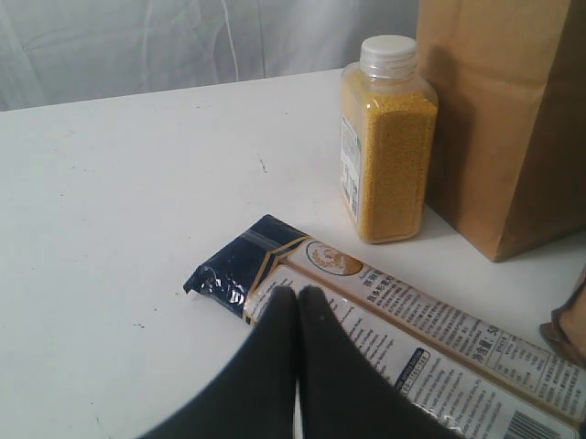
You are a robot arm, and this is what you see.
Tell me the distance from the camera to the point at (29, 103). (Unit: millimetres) 746 mm
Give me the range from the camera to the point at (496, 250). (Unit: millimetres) 341 mm
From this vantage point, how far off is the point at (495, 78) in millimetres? 292 mm
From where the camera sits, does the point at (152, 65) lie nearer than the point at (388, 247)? No
